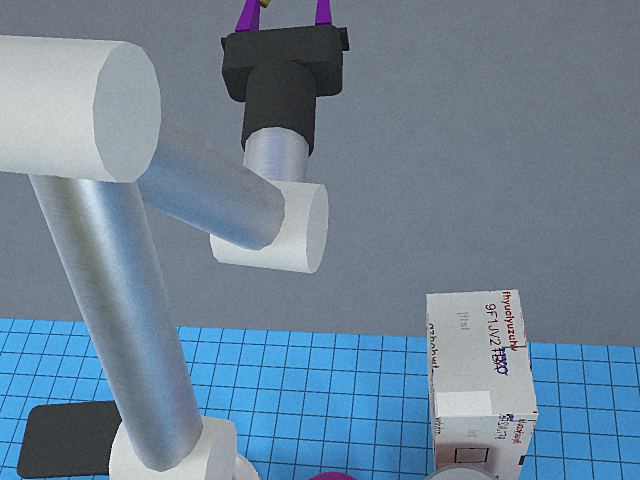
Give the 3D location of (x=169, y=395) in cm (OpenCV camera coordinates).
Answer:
(-9.3, 9.6, 45.0)

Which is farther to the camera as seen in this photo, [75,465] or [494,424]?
[75,465]

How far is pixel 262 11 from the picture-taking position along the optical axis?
2.240m

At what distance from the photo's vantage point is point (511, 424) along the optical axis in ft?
1.654

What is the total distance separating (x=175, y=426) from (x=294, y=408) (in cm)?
22.2

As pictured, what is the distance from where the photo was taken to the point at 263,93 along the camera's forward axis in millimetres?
561

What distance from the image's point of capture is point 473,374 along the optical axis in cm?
50.9

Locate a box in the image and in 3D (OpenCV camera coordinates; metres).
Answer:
[479, 381], at (0.110, 0.098, 0.506)

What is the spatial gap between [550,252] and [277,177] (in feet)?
4.053

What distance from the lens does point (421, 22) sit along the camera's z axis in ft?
6.951

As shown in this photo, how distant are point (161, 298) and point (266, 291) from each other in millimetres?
1255

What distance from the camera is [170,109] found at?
6.711 feet

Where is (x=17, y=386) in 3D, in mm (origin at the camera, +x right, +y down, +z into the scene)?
(-300, 145, 725)

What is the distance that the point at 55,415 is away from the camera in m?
0.693

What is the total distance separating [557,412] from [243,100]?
0.385m

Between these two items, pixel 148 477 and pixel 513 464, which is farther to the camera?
pixel 513 464

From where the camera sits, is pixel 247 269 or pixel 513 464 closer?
pixel 513 464

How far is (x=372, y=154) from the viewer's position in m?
1.857
